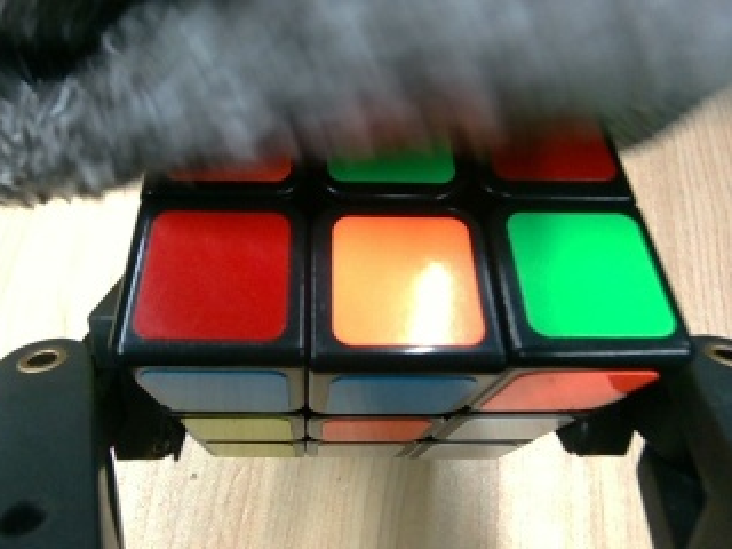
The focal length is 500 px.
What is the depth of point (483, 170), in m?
0.07
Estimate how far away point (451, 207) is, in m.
0.07
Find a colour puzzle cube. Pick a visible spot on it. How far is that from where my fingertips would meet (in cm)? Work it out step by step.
Where the fingertips would meet: pixel (367, 283), depth ≈ 11.2 cm
Colour puzzle cube: pixel (401, 303), depth ≈ 6.3 cm
Forward = object depth - fingertip depth = 6.3 - 11.2 = -4.9 cm
Right of the fingertips ≈ 0.0 cm
Down from the fingertips ≈ 0.2 cm
Straight-line distance = sqrt(forward^2 + right^2 + down^2) = sqrt((-4.9)^2 + 0.0^2 + 0.2^2) = 4.9 cm
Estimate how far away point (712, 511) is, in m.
0.06
